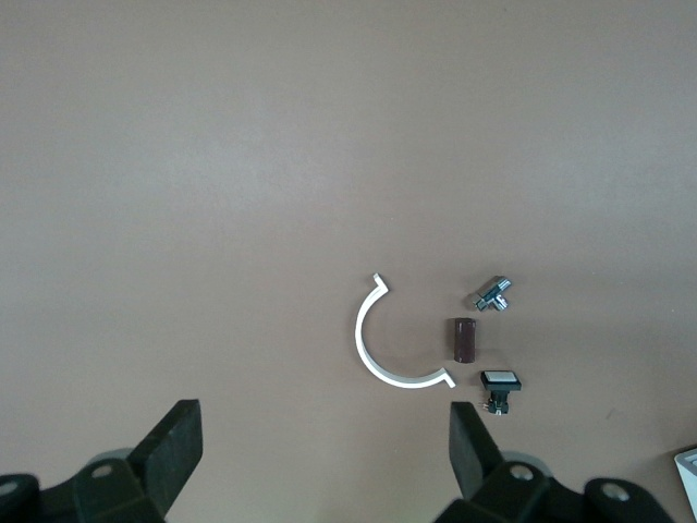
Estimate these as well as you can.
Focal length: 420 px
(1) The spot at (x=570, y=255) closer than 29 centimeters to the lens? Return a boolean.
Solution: False
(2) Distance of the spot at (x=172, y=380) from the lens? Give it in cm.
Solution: 66.4 centimeters.
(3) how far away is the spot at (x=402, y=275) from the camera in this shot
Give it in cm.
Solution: 62.3 centimeters.
